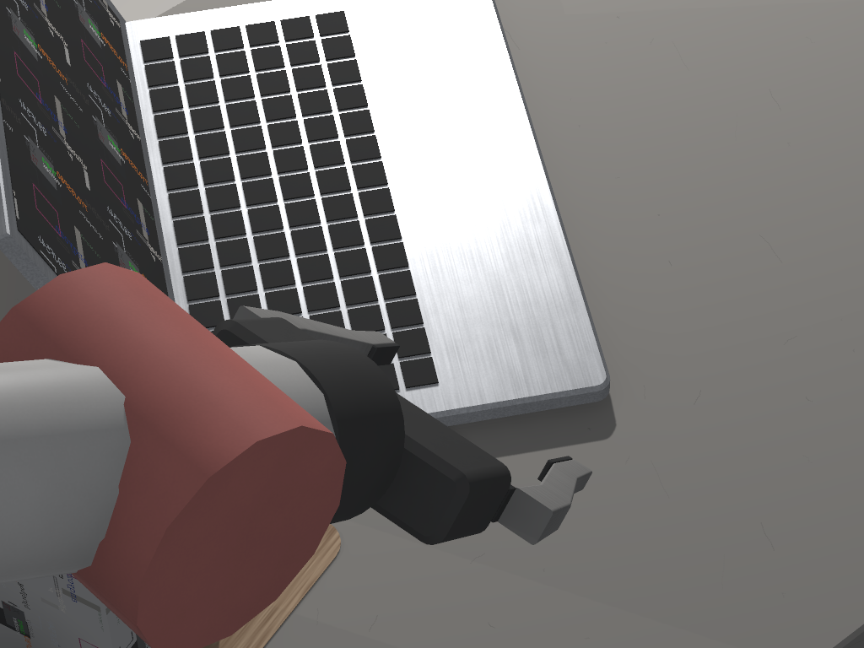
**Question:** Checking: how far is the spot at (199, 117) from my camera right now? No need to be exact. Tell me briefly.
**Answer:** I'd estimate 1.4 m.

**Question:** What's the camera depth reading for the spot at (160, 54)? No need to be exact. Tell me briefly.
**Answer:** It's about 1.5 m away.

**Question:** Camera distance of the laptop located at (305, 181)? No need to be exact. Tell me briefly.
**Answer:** 1.4 m from the camera.

